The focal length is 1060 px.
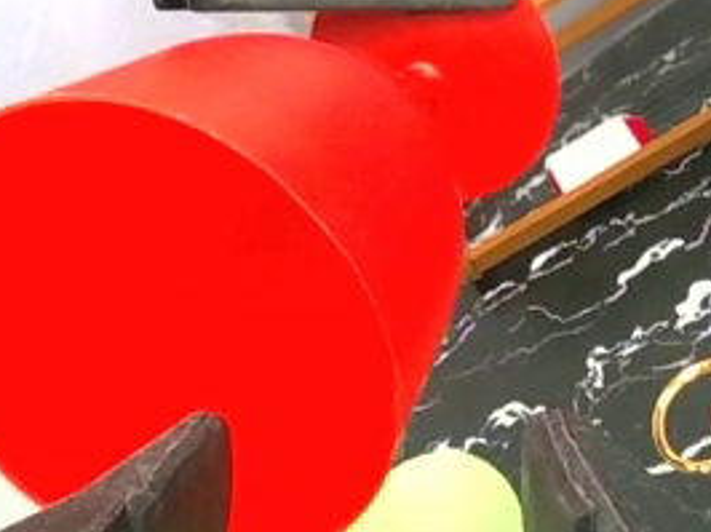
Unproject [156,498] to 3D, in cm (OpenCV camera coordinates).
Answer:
(-2.1, 2.5, 11.2)

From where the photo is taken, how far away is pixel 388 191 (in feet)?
0.565

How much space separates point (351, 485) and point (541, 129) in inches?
6.28

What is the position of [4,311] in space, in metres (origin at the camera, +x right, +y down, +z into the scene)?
(-0.063, 0.008, 0.195)

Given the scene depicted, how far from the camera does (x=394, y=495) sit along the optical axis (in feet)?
1.282

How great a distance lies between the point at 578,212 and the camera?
0.763 m

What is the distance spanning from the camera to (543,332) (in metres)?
0.734

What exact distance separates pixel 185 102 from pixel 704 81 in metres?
0.693

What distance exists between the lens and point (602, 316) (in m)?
0.714

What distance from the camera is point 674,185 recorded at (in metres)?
0.740

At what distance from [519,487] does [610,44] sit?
383 mm

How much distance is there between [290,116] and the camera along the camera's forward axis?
16.4cm

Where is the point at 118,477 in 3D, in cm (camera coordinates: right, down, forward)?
(-2.6, 2.3, 11.7)

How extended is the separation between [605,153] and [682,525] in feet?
2.274

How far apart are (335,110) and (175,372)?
2.62 inches

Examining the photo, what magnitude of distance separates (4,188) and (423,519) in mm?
239

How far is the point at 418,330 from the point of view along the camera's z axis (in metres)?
0.170

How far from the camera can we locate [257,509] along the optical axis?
0.188 m
